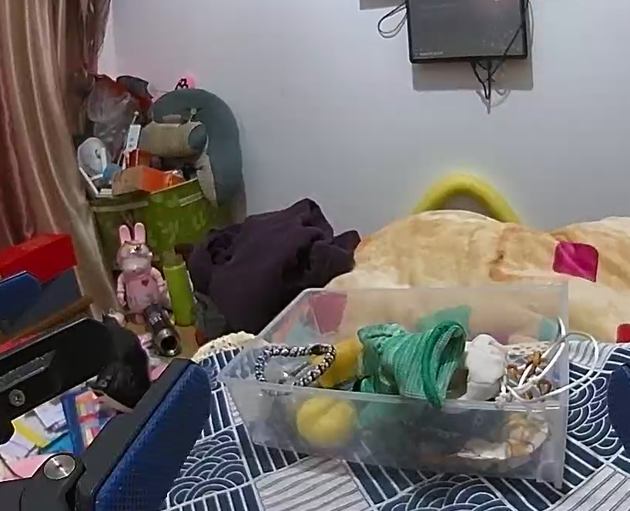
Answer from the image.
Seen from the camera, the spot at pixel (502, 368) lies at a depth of 0.28 m.
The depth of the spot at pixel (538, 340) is 0.39 m.
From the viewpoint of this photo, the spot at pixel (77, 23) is 1.83 m away.
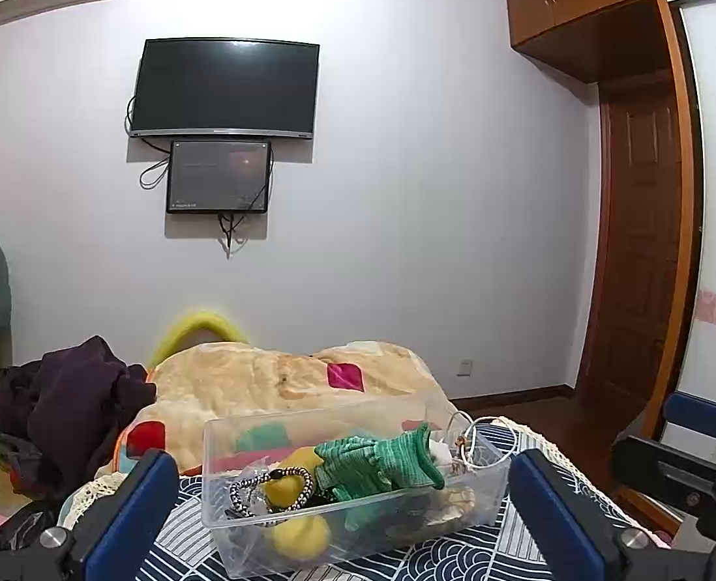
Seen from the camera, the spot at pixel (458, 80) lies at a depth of 1.76 m.
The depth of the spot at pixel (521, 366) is 2.17 m.
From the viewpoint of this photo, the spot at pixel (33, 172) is 1.20 m away.
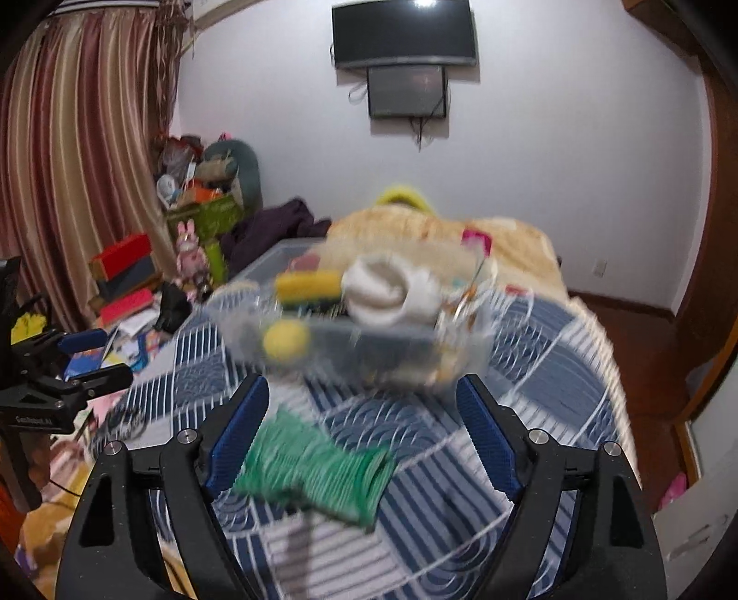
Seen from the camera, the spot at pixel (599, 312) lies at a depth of 1.34 m.
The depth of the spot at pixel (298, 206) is 0.87 m.
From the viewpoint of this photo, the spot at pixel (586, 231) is 1.21 m away.
